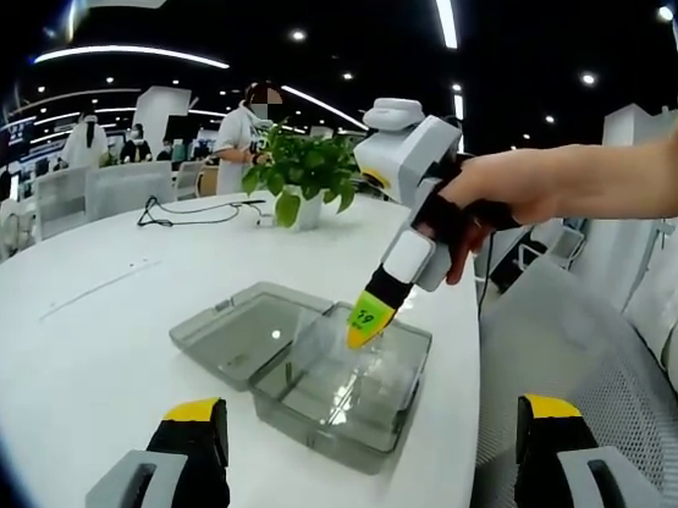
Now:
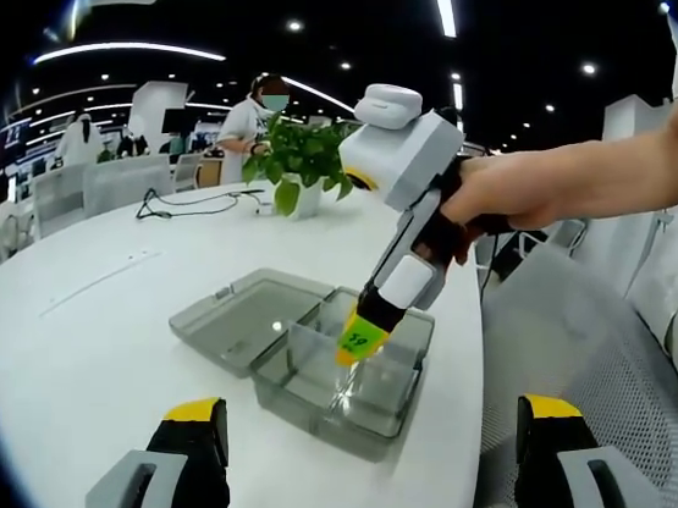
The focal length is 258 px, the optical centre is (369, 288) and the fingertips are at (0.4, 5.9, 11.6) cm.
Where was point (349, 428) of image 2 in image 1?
[346, 442]
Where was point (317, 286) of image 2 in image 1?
[315, 301]
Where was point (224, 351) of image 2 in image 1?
[223, 364]
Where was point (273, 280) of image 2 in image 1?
[272, 293]
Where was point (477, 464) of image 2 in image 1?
[472, 475]
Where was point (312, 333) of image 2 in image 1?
[311, 346]
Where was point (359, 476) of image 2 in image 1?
[355, 490]
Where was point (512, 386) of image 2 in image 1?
[509, 399]
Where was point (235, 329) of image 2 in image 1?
[234, 342]
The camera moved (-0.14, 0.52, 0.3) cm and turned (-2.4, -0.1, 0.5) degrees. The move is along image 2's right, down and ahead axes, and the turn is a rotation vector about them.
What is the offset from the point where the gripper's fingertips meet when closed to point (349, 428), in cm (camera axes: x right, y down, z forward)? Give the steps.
Same point in image 1: (346, 442)
Lens distortion: too large to triangulate
Depth ≈ 14.5 cm
Right of the camera ≈ -1.2 cm
Down from the camera ≈ 8.8 cm
Offset = (right, down, depth) - fingertips = (-1.2, 8.8, 14.5) - (0.4, 5.9, 11.6) = (-1.6, 2.9, 2.9) cm
Between the fingers? no
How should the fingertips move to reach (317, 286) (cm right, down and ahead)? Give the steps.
Same point in image 1: (315, 301)
Lens distortion: small
Corrected for the turn = (315, 301) rotated by (2.4, 0.1, -0.5) degrees = (316, 291)
Parallax in y = 291 - 286 = 5 px, too small to triangulate
Depth ≈ 31.2 cm
Right of the camera = (x - centre x) × depth / focal length = (317 - 369) × 31.2 / 258 = -6.3 cm
Down from the camera = (y - centre y) × depth / focal length = (286 - 288) × 31.2 / 258 = -0.2 cm
Offset = (right, down, depth) - fingertips = (-6.3, -0.2, 31.2) - (0.4, 5.9, 11.6) = (-6.7, -6.1, 19.6) cm
Between the fingers? no
